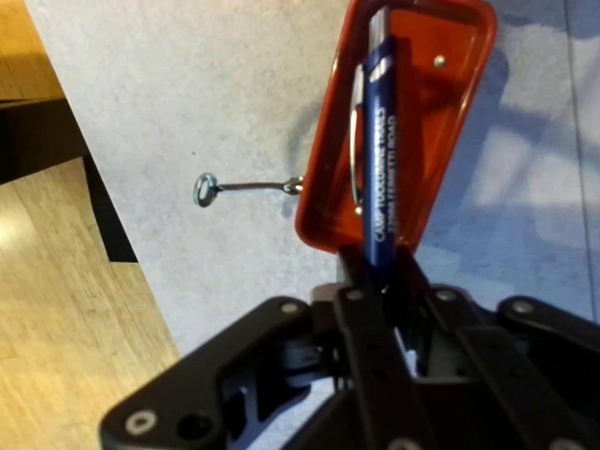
What's the 3D distance the red toy cart @ <436, 125> to the dark blue pen @ <381, 144>? Give it in centimeters. A rough figure will do. Don't use digits. four centimetres
Which is further off, point <193, 190> or the red toy cart @ <436, 125>? point <193, 190>
How far does the camera sit from the dark blue pen @ <381, 144>? Give it in centimeters. A rough figure will do. Don't use digits. fifteen centimetres
Please report the distance between the lens and point <110, 432>. Give it in centimeters. A rough figure will do. Don't use digits. eight centimetres
farther from camera: point <324, 174> or point <96, 176>? point <96, 176>
Taking depth into account, what's the distance between point <549, 168> and point <484, 54>? Give it in centimeters. A rough figure will do. Don't use digits. seven centimetres
What's the camera's distance to point <484, 54>? Give it in centimeters. A rough figure will do. Don't use digits. seventeen centimetres
Say how far point <96, 176> is from point <324, 174>. Give it in centimeters. A rough figure will do. Don't use digits. eighty-nine centimetres
